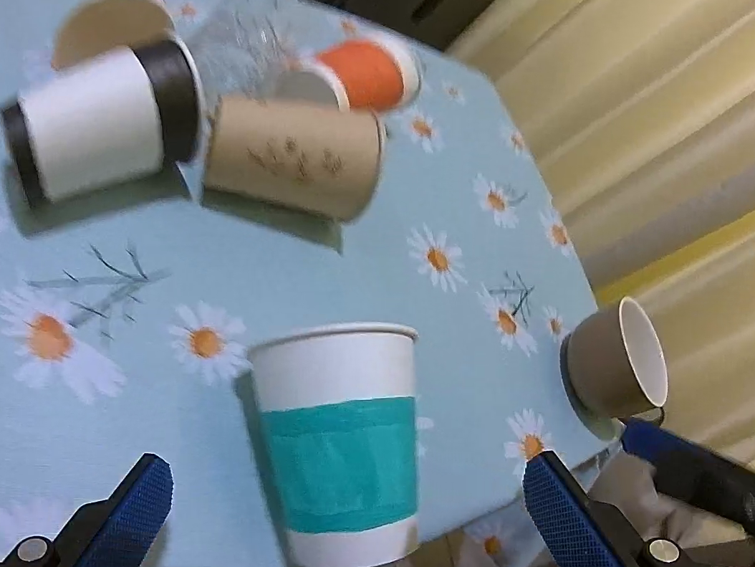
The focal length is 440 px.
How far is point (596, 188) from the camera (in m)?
0.854
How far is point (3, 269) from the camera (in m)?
0.157
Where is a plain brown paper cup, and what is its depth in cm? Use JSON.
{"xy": [295, 154], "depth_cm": 20.8}
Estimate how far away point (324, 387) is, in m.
0.157
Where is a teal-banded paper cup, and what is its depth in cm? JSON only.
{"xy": [334, 391], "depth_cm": 15.6}
